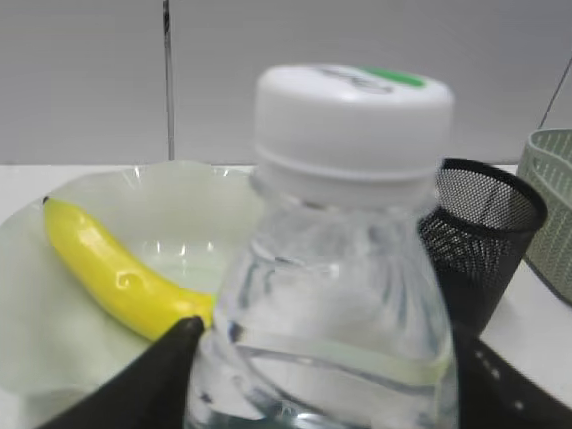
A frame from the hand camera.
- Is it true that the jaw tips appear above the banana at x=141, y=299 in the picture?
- no
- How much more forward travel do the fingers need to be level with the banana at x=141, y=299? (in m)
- 0.149 meters
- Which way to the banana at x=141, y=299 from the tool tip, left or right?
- left
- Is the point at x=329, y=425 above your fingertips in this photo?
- no
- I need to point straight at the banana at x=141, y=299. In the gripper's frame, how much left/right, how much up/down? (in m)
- 0.099 meters left; 0.068 meters down
